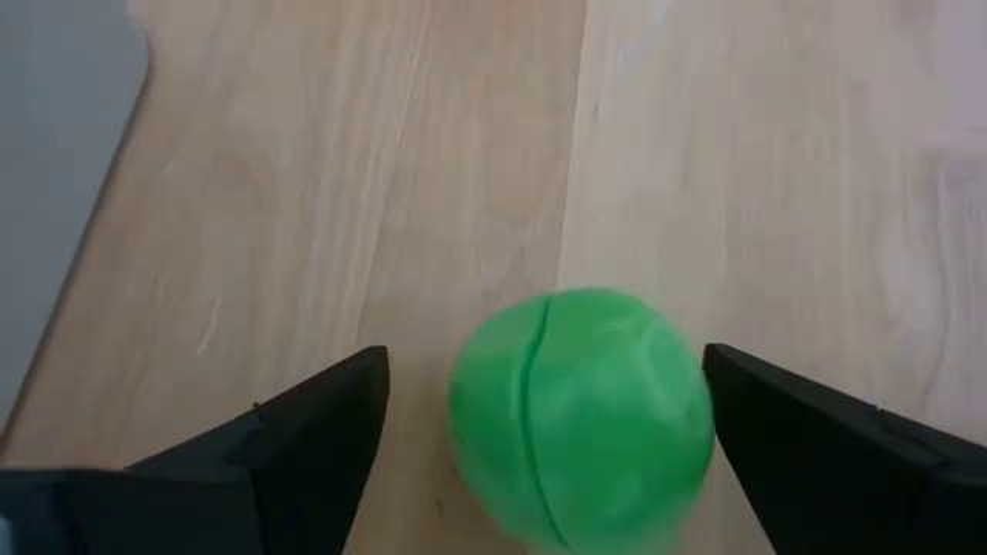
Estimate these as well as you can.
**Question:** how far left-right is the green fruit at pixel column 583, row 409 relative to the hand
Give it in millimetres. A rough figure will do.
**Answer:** 4 mm to the right

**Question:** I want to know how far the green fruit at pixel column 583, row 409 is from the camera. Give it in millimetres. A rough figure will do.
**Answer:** 80 mm

